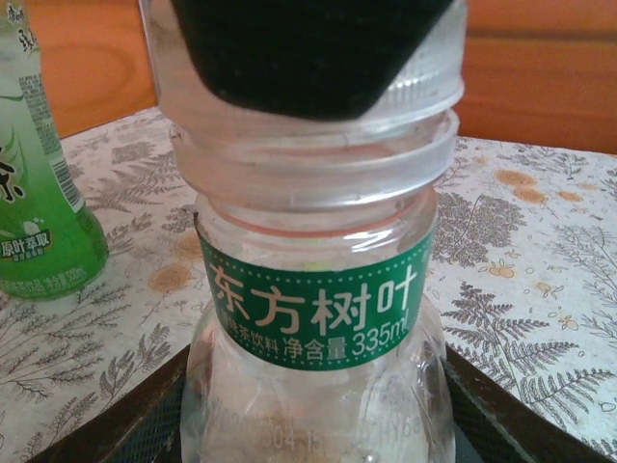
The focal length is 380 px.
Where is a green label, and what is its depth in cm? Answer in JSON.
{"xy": [301, 320], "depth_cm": 6.3}
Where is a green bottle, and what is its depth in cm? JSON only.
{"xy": [54, 251], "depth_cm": 22.0}
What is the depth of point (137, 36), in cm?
63.4
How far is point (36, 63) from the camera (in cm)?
19.5
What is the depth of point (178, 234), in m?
0.301
